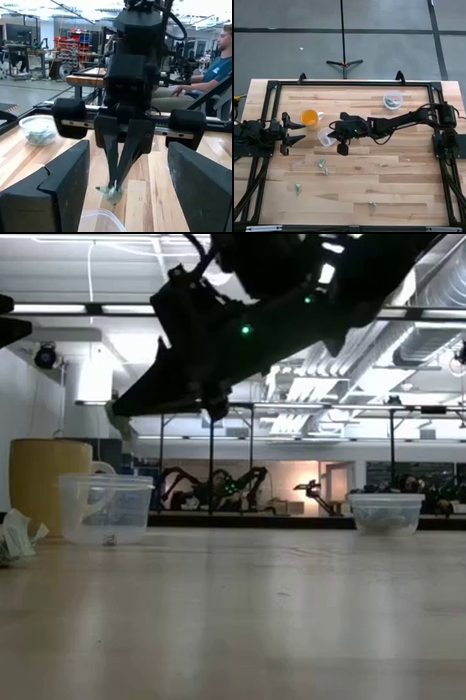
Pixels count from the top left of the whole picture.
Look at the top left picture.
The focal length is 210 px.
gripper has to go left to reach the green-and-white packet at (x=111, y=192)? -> yes
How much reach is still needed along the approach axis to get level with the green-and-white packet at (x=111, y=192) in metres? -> 0.094 m
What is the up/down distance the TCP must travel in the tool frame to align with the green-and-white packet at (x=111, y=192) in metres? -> 0.103 m down
